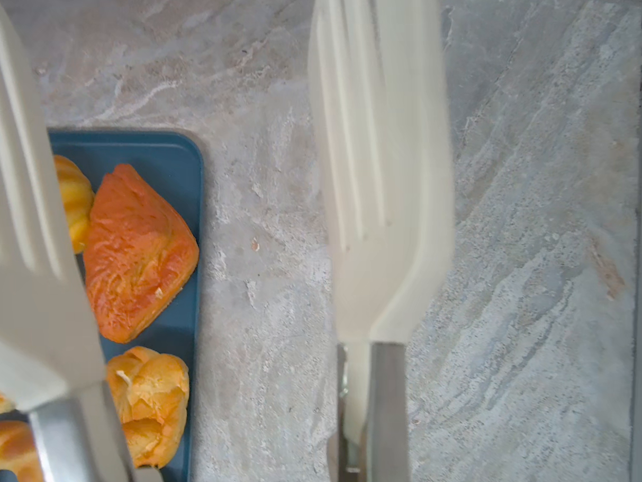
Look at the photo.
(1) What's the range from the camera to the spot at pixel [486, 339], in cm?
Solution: 34.2cm
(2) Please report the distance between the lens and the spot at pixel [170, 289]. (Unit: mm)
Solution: 281mm
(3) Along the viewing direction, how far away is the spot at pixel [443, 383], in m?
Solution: 0.326m
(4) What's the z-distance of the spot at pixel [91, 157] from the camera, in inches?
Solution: 12.7in
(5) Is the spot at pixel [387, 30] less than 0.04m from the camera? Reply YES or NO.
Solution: NO
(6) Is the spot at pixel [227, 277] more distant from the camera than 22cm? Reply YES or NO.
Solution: YES
